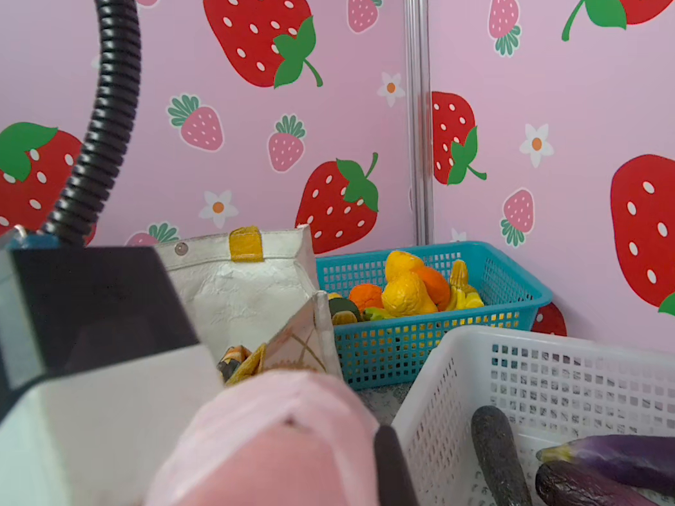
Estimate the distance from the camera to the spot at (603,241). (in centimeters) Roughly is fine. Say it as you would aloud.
fifty-five centimetres
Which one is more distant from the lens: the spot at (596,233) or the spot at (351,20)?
the spot at (351,20)
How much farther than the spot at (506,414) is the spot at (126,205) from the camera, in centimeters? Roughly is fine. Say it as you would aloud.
twenty-two centimetres
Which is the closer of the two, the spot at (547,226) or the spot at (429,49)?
the spot at (547,226)
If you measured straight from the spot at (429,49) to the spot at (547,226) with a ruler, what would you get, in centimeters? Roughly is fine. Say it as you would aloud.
forty-one centimetres
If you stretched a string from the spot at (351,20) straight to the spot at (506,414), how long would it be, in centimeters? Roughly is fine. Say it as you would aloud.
sixty-six centimetres
